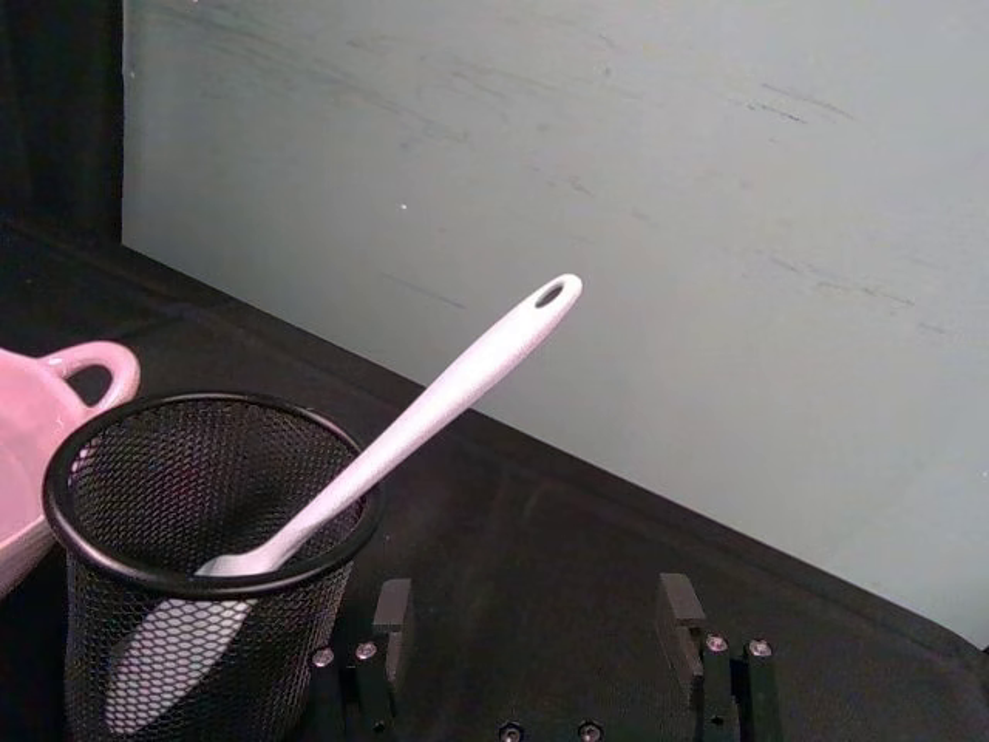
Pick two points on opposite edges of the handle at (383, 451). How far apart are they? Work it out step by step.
Real size ≈ 13.2 cm
Edge pixels: (264, 558), (579, 279)
Size in the image = sqrt((579 - 264)^2 + (558 - 279)^2) = 421 px
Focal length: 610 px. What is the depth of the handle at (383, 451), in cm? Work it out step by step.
Depth = focal length * real size / size in the image = 610 * 13.2 / 421 = 19.1 cm
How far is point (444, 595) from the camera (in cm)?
30.2
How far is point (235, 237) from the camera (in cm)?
82.5
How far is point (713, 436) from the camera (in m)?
0.725
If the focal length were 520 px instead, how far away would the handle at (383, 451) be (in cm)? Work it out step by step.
Depth = focal length * real size / size in the image = 520 * 13.2 / 421 = 16.3 cm
